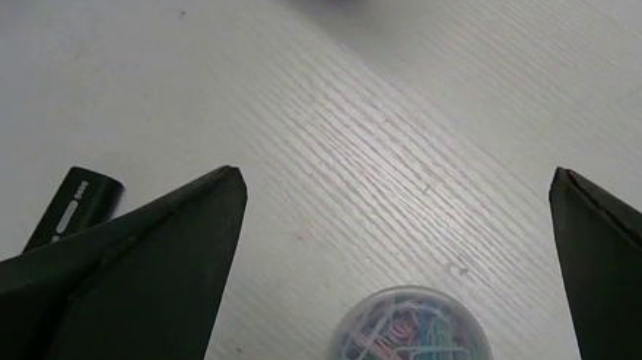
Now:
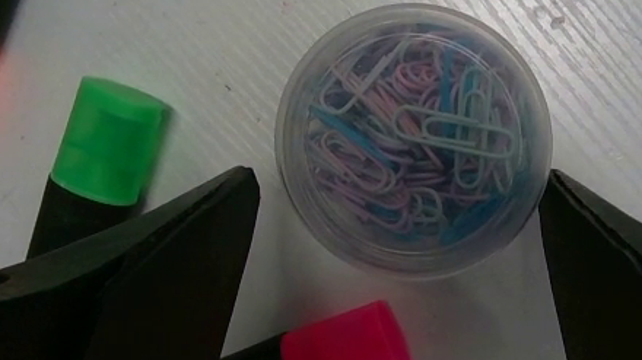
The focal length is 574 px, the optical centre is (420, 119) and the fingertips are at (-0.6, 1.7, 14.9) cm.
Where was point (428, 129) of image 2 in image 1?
[415, 359]
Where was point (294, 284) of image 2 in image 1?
out of view
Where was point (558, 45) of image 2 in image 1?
[466, 287]
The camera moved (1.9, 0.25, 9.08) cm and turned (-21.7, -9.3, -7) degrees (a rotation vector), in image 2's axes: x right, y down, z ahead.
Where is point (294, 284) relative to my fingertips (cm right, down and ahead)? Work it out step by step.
Same point in image 1: out of view, so can't triangulate
Depth by eye ≈ 17.8 cm
Right of the camera = (x − centre x) × depth ÷ focal length = (294 − 420) × 17.8 ÷ 574 = -3.9 cm
Down from the camera = (y − centre y) × depth ÷ focal length = (284 − 119) × 17.8 ÷ 574 = 5.1 cm
From the fingertips = (right, down, depth) − fingertips = (-3.9, 5.1, 17.8) − (-0.6, 1.7, 14.9) = (-3.3, 3.4, 2.9) cm
Between the fingers? no
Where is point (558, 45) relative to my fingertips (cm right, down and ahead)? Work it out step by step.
Same point in image 1: (466, 287)
Lens distortion: small
Without the rotation = (466, 287) rotated by (21.7, 9.3, 7) degrees = (552, 76)
Parallax in y = 76 − 45 = 31 px
Pixels from centre = 76 − 119 = -43 px
Depth = (focal length × move down − pixels from centre × move ahead) ÷ parallax = (574 × 0.25 − (-43) × 9.08) ÷ 31 = (143.5 − (-390.44)) ÷ 31 = 533.94 ÷ 31 = 17.2 cm
Right of the camera = (x − centre x) × depth ÷ focal length = (558 − 420) × 17.2 ÷ 574 = 4.1 cm
Down from the camera = (y − centre y) × depth ÷ focal length = (45 − 119) × 17.2 ÷ 574 = -2.2 cm
From the fingertips = (right, down, depth) − fingertips = (4.1, -2.2, 17.2) − (-0.6, 1.7, 14.9) = (4.7, -3.9, 2.3) cm
Between the fingers? no
